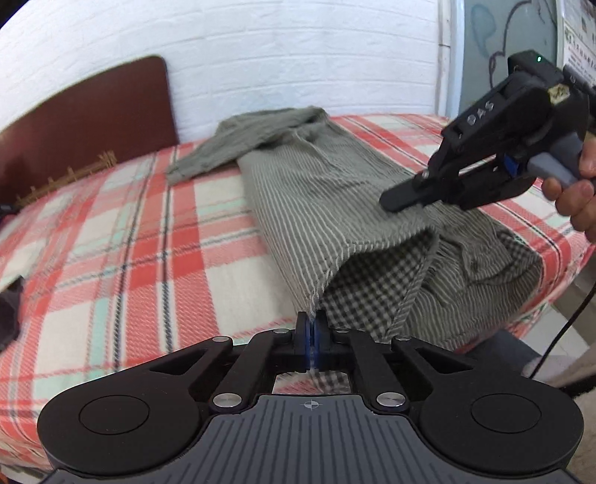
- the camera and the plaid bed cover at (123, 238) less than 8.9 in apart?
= no
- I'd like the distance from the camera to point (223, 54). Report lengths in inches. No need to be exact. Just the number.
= 20
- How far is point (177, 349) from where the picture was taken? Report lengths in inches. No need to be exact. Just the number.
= 7
